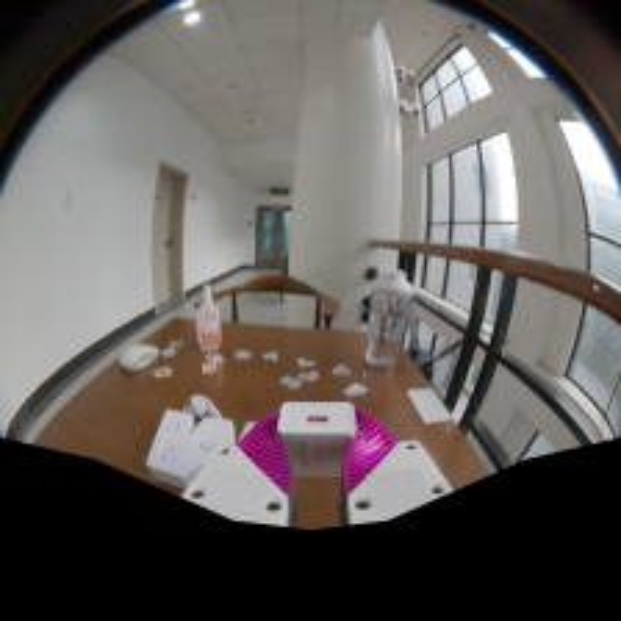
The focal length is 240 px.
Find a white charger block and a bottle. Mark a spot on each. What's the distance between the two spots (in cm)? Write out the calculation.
White charger block: pixel (314, 436), depth ≈ 10.8 cm
Bottle: pixel (392, 298), depth ≈ 44.4 cm
Offset in the image plane ≈ 17.4 cm
Depth offset = 44.4 - 10.8 = 33.6 cm
Distance = sqrt(offset in the image plane^2 + depth offset^2) = sqrt(17.4^2 + 33.6^2) = 37.8 cm
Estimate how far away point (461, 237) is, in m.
4.39
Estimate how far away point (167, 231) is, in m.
3.11
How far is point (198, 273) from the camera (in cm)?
405.9
